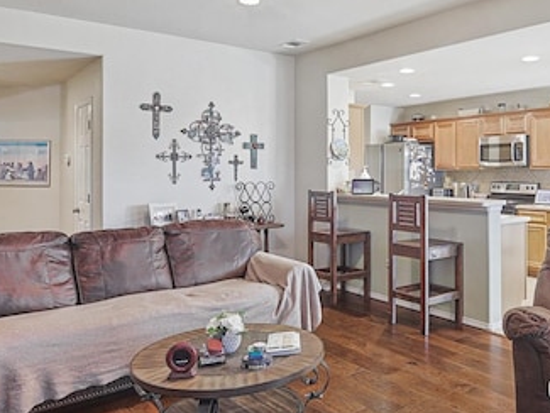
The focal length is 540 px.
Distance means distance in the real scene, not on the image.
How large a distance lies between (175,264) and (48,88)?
12.3ft

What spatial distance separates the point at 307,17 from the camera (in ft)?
14.5

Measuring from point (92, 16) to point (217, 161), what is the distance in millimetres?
1695

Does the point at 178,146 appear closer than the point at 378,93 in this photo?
Yes

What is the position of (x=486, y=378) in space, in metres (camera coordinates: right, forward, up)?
(1.30, 3.24, -1.06)

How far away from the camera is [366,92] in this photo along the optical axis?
23.4 ft

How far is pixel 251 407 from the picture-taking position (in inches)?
115

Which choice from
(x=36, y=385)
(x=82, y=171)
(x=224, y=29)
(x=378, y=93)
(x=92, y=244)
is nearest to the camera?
(x=36, y=385)

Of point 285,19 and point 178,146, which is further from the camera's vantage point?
point 178,146

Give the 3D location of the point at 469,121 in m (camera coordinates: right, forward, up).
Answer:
(2.80, 7.41, 1.23)

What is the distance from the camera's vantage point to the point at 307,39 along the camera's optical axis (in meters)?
5.16

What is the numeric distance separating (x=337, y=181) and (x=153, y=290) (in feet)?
7.95

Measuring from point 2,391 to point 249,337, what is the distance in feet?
3.93

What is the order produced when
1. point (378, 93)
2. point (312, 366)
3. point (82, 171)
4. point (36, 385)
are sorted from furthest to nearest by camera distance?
point (378, 93) → point (82, 171) → point (36, 385) → point (312, 366)

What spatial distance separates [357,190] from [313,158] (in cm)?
62

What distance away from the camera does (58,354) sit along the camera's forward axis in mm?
3116

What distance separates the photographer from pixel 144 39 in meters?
5.13

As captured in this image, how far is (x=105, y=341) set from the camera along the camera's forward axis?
3242 millimetres

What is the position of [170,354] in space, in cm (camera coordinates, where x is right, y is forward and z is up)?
(-43, 248, -63)

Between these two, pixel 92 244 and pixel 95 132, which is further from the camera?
pixel 95 132

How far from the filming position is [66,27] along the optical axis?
478 cm

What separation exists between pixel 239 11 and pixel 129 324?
8.17 feet

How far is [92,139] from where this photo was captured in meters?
5.37
